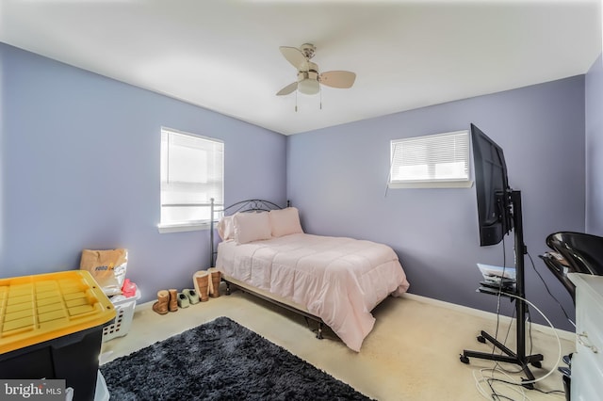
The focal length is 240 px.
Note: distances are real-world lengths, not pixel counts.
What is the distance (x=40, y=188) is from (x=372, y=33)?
9.94ft

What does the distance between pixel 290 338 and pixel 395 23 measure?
2.68 meters

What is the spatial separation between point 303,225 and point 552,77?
354 cm

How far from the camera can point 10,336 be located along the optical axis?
1.84 feet

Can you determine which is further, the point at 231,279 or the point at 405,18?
the point at 231,279

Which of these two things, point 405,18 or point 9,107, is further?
point 9,107

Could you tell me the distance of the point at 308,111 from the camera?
3.30 meters

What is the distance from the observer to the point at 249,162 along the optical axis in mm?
3891

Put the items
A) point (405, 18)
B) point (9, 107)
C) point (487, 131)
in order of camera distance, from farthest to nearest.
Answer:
point (487, 131) > point (9, 107) > point (405, 18)

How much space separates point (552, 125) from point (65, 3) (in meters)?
4.11

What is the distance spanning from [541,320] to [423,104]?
2634 millimetres

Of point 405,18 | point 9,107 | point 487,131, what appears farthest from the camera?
point 487,131

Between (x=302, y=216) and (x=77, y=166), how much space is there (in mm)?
3063

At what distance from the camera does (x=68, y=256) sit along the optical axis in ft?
7.18

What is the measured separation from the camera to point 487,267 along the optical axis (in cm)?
192

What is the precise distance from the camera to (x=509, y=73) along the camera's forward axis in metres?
2.24

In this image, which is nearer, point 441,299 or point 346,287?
point 346,287

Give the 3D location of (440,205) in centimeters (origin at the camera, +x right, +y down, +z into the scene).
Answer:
(171, 6, 291)

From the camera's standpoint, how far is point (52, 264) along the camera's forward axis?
2.10 m

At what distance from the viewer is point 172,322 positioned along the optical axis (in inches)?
95.8

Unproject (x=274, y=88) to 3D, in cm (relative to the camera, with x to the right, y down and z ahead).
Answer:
(-30, -125, 264)

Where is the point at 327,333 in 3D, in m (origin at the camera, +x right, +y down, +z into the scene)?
(0.25, 1.28, 2.27)

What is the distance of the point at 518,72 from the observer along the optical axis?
2.22 metres
